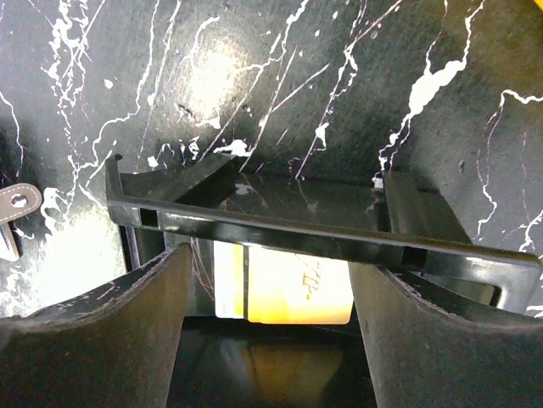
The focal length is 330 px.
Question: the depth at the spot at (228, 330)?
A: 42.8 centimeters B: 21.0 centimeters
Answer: B

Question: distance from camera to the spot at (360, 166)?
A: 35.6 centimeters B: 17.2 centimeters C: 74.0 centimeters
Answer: B

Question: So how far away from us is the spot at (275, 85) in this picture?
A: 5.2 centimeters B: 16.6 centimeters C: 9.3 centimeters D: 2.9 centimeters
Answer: B

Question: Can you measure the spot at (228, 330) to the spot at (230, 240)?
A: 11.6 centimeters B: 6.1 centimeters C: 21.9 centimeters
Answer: A

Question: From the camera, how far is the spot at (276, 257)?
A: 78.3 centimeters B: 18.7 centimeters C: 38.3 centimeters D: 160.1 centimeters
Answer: B

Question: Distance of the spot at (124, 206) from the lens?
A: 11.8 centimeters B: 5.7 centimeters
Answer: A

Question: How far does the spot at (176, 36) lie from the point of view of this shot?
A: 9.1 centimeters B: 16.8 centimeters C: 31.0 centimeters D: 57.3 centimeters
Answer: B

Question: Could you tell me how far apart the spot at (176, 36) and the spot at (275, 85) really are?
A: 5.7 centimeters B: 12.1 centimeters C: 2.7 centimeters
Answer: A

